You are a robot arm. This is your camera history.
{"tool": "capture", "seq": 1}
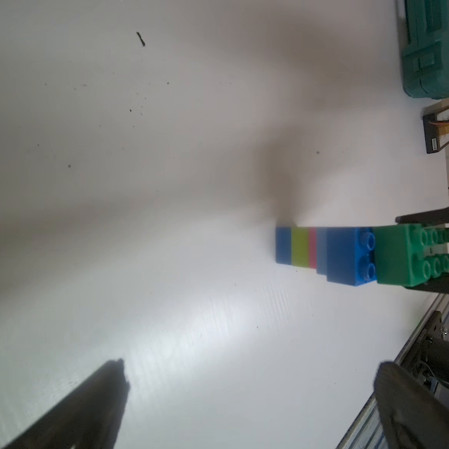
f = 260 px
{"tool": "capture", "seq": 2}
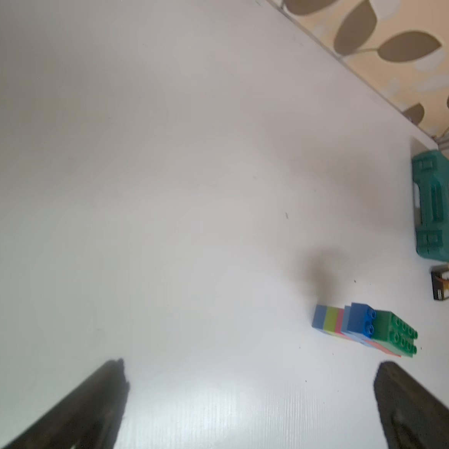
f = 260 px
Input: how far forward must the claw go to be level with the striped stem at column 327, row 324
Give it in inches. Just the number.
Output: 8
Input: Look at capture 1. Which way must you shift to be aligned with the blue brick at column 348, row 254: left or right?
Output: right
